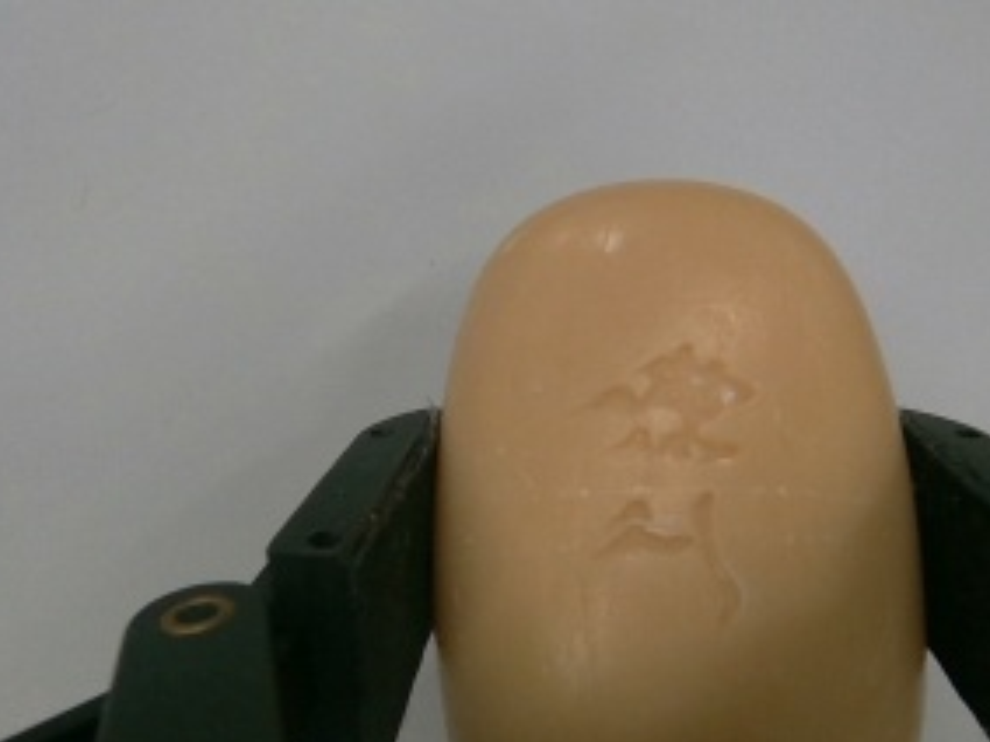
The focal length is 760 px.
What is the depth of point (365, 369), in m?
0.152
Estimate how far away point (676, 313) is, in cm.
8.3
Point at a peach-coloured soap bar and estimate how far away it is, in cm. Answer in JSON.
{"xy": [680, 607], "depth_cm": 7.3}
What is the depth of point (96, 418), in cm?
14.7
